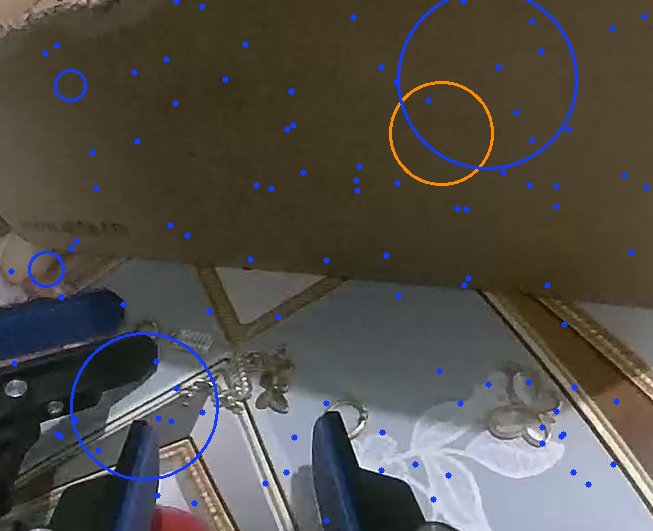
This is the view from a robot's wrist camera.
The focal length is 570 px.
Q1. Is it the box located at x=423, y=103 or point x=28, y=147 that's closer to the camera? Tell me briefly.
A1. The box located at x=423, y=103 sits closer.

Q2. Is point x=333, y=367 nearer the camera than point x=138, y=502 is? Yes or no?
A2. no

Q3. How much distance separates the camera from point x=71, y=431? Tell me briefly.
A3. Close to 177 mm.

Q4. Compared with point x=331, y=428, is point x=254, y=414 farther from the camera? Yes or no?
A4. yes

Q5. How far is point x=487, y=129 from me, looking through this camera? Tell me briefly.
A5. Approximately 106 mm.

